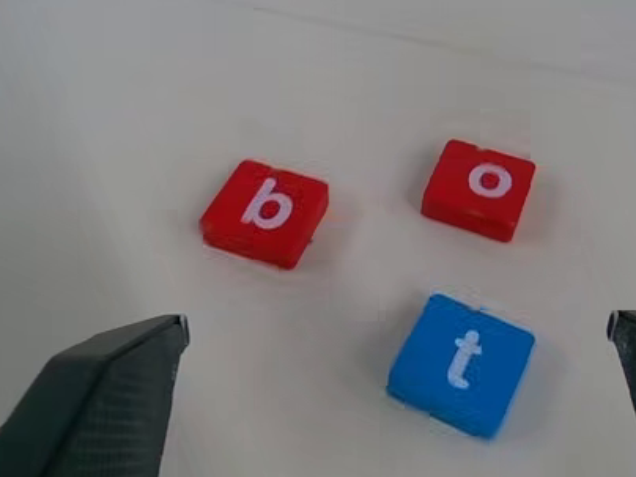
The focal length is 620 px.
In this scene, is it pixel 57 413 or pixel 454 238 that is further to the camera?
pixel 454 238

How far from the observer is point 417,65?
0.827ft

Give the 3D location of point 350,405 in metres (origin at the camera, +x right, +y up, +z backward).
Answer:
(0.009, -0.044, -0.162)

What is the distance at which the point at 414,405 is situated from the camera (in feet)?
0.518

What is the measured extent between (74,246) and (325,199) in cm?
8.1

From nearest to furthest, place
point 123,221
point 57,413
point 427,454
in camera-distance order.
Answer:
point 57,413
point 427,454
point 123,221

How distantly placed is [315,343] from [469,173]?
7.7 cm

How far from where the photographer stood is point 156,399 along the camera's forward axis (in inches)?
3.58

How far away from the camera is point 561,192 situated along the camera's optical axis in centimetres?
20.5

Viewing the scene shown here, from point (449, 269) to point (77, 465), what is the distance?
14.2cm

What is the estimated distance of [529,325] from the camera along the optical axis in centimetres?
17.4

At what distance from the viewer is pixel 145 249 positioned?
0.658 feet

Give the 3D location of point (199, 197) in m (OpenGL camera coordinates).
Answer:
(-0.039, 0.013, -0.214)

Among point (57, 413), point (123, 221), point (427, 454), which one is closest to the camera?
point (57, 413)

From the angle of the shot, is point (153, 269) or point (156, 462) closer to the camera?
point (156, 462)

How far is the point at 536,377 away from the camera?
16.3 centimetres

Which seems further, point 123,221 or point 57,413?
point 123,221

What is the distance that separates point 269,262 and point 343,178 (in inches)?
1.66

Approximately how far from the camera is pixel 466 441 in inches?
6.04

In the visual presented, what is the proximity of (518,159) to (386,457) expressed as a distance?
110 millimetres

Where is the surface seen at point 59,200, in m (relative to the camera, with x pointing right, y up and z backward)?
(-0.087, 0.012, -0.218)

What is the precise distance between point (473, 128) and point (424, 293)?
0.075 metres

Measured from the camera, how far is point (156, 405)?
9.1 centimetres
